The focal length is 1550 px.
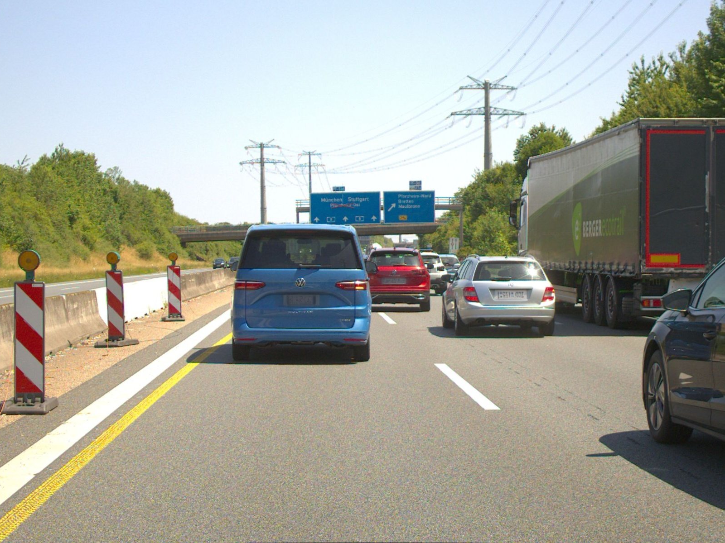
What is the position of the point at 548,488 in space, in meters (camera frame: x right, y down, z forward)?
(1.18, 1.38, 9.92)

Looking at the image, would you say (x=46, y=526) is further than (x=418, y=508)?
No

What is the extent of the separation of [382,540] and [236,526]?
861 millimetres

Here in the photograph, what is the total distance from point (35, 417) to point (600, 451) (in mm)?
5169

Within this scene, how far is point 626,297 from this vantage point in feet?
100

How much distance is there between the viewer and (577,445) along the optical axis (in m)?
12.0

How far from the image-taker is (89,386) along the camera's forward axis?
16.8 m

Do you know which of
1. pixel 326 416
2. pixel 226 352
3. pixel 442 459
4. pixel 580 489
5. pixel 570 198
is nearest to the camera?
pixel 580 489

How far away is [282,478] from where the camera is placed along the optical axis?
10.3 meters

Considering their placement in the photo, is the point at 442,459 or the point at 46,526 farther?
the point at 442,459

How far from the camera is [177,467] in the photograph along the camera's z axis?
10715 mm

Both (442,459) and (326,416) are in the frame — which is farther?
(326,416)

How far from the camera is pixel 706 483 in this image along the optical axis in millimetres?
10115

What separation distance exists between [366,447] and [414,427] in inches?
47.5

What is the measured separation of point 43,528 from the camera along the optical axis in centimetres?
844

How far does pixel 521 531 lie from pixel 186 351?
47.5 feet

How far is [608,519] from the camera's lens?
8.77 metres

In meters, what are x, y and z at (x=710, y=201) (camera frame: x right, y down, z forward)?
(6.11, -1.23, 27.24)

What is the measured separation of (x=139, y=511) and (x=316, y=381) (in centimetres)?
876

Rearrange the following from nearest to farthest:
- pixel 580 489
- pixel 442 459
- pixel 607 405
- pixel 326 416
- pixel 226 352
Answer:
pixel 580 489
pixel 442 459
pixel 326 416
pixel 607 405
pixel 226 352

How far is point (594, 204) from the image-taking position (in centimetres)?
3340

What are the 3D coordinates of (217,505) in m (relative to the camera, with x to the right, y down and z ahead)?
(-0.86, 1.38, 9.22)

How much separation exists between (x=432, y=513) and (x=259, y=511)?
3.32ft
